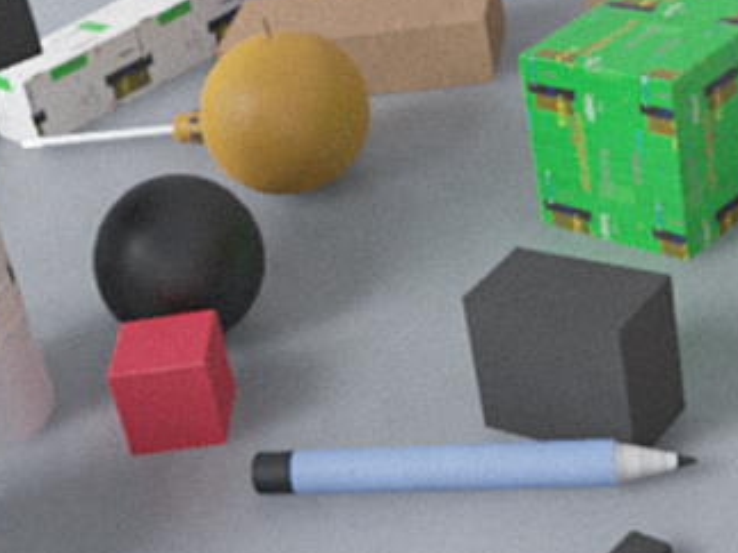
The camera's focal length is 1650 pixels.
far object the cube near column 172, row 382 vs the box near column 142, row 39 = The box.
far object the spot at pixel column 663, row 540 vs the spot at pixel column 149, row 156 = The spot at pixel column 149, row 156.
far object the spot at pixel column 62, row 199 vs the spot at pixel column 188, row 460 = The spot at pixel column 62, row 199.
